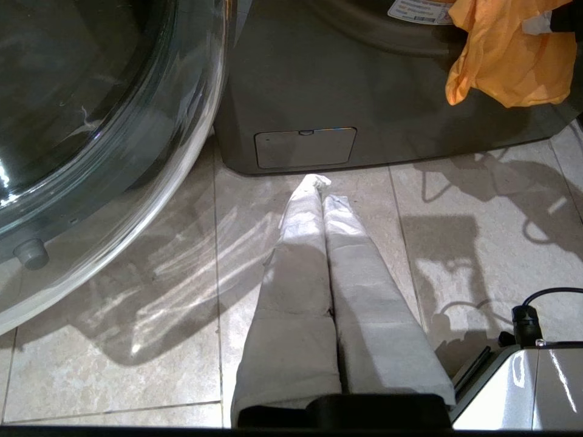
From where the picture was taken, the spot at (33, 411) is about 60.6 centimeters away.
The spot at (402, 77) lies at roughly 53.4 centimeters from the camera.
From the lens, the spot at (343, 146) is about 68.1 centimeters away.
